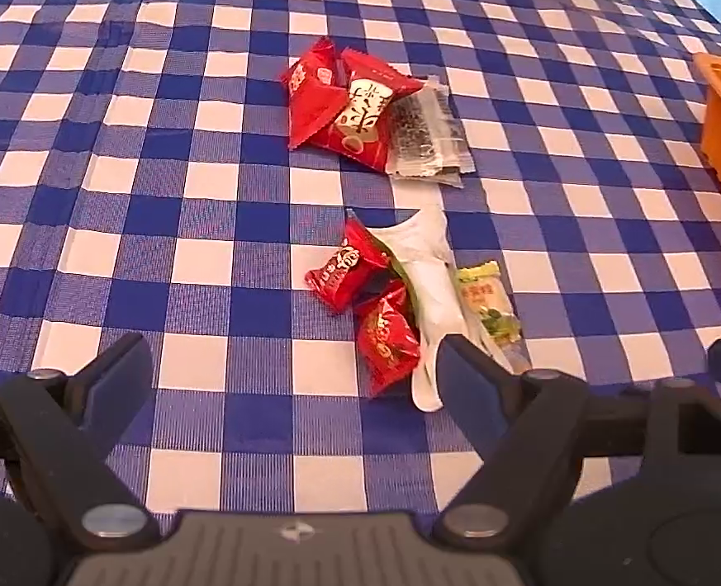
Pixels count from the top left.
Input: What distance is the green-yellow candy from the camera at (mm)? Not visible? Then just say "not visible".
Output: Approximately 289 mm.
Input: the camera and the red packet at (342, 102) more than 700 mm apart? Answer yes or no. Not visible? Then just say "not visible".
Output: no
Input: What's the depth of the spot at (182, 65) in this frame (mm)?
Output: Roughly 375 mm from the viewpoint.
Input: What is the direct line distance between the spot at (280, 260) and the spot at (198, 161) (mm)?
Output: It's about 81 mm.
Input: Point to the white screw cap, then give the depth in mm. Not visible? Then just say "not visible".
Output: not visible
